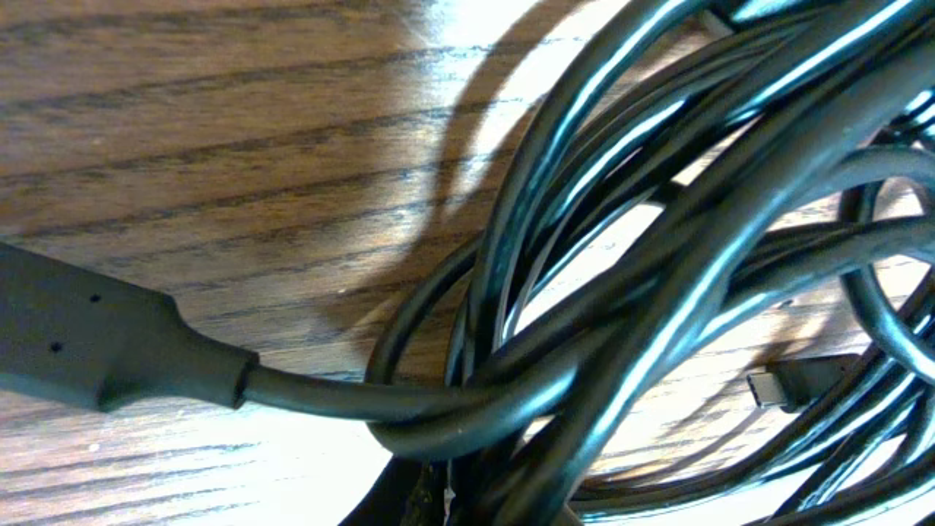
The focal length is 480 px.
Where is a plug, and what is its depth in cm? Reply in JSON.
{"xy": [102, 349], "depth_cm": 5.9}
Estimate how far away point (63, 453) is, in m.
0.076
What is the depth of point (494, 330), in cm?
6.7
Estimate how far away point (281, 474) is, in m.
0.091
